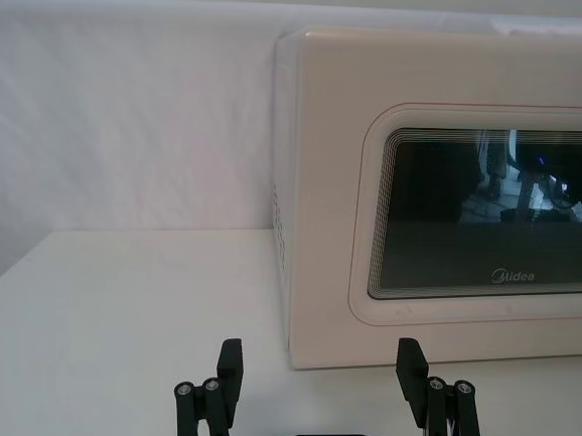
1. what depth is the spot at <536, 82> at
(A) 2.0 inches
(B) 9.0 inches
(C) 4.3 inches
(B)
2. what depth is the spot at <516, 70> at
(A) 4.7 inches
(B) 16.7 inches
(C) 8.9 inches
(C)
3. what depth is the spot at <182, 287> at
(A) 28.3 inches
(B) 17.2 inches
(B)
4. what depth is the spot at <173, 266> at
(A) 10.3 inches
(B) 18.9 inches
(B)
